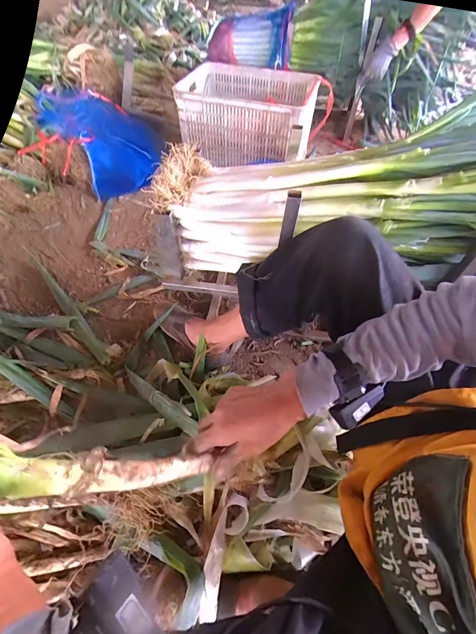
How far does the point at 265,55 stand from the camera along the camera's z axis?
5.212 ft

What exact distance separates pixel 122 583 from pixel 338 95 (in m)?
2.109

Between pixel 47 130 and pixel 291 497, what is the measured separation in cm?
159.9

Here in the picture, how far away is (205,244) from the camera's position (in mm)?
692

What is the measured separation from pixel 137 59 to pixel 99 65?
1.825ft

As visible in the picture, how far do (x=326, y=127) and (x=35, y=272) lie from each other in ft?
5.581

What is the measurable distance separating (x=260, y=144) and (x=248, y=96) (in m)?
0.508

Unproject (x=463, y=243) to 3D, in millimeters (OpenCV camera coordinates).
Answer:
(411, -135, 564)

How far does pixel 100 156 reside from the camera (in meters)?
1.289

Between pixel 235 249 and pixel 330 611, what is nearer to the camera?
pixel 330 611

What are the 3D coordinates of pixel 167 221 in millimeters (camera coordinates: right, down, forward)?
(-143, -194, 628)

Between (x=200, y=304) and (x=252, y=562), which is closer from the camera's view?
(x=252, y=562)

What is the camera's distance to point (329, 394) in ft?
1.207

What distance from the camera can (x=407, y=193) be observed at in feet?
1.842

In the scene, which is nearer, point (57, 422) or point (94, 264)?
point (57, 422)

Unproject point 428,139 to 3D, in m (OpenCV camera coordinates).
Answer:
(0.407, -0.380, 0.660)

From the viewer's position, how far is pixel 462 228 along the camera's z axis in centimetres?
54.3

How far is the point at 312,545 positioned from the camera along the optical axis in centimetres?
57.9

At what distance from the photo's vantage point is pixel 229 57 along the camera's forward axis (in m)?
1.599

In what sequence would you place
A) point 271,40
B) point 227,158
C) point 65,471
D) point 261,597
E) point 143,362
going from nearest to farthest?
point 65,471, point 261,597, point 143,362, point 227,158, point 271,40

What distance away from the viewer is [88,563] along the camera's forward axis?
524 mm

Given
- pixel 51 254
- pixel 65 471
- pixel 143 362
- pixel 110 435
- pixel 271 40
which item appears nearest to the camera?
pixel 65 471

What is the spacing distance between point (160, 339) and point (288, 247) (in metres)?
0.445
